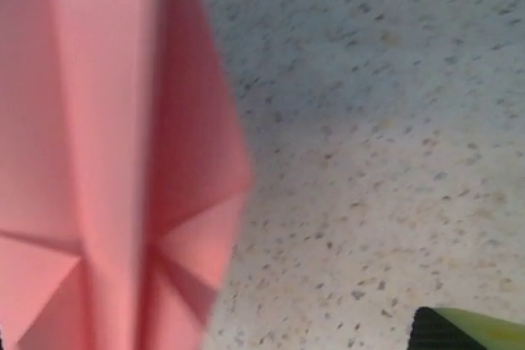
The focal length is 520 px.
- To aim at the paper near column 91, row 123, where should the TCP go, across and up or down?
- 34 millimetres left; 7 millimetres up
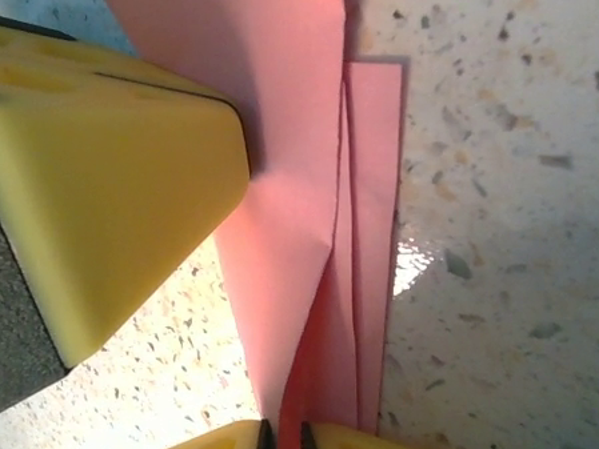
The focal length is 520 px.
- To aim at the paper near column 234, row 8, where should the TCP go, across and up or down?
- 8 millimetres left; 71 millimetres up
